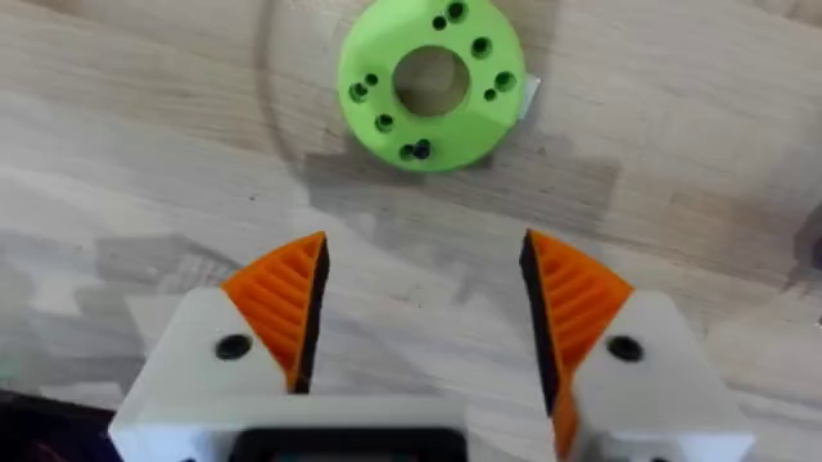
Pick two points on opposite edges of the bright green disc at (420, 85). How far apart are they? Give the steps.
Physical size ≈ 8.8 cm
Edge pixels: (338, 85), (523, 85)
Size in pixels = 523 - 338 = 185 px
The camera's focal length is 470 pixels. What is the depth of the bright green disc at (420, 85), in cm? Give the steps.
Distance = focal length × physical size / size in pixels = 470 × 8.8 / 185 = 22.4 cm
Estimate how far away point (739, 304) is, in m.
0.305
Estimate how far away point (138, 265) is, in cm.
29.7
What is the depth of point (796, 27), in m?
0.227
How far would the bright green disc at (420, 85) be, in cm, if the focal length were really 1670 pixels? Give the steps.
Distance = focal length × physical size / size in pixels = 1670 × 8.8 / 185 = 79.4 cm
